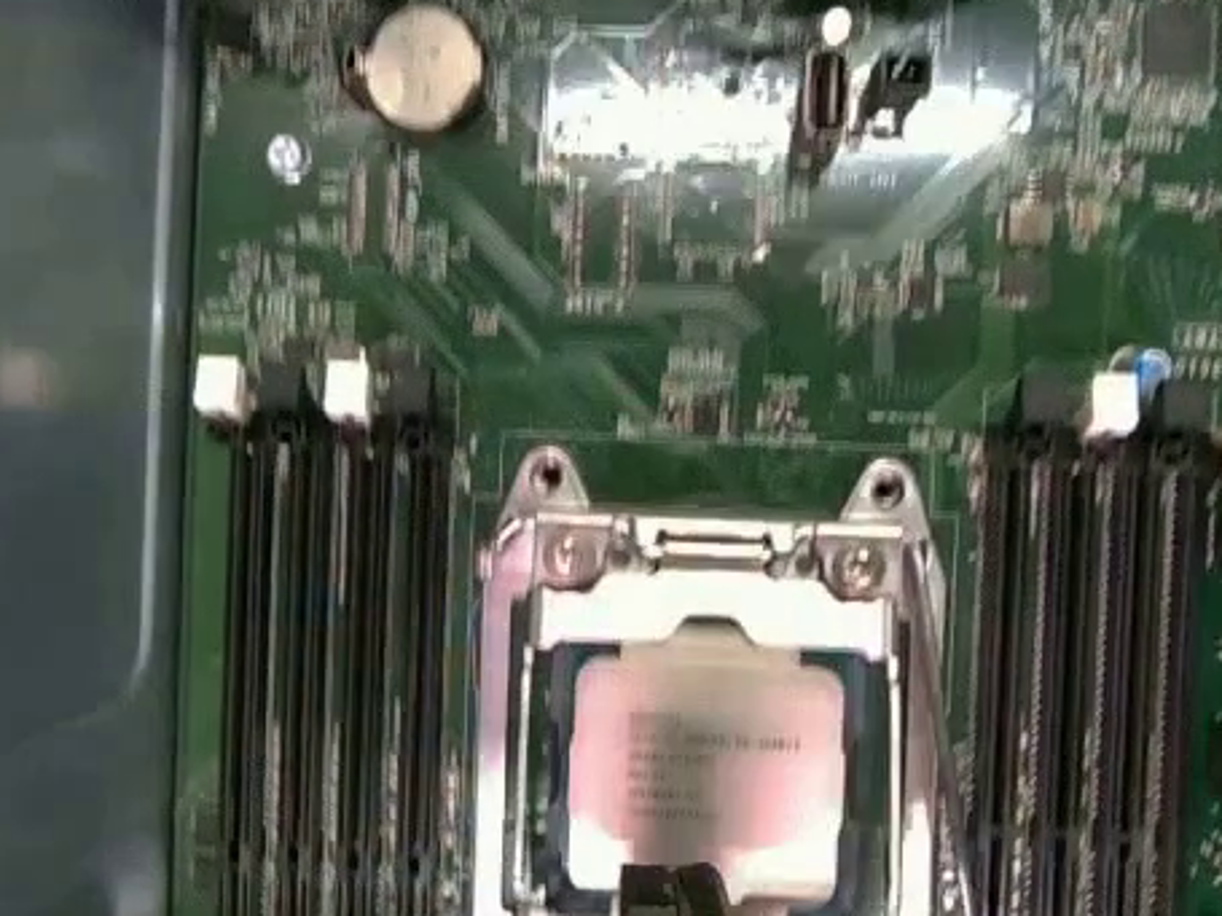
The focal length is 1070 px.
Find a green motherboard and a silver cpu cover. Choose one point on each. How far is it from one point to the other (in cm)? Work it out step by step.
Green motherboard: at (1164, 178), depth ≈ 17.1 cm
Silver cpu cover: at (705, 683), depth ≈ 16.8 cm
Offset in the image plane ≈ 11.1 cm
Depth offset = 17.1 - 16.8 = 0.3 cm
Total distance = √(offset in the image plane² + depth offset²) = √(11.1² + 0.3²) = 11.1 cm
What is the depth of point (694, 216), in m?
0.176
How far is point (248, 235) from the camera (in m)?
0.181
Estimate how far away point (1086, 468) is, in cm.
16.6
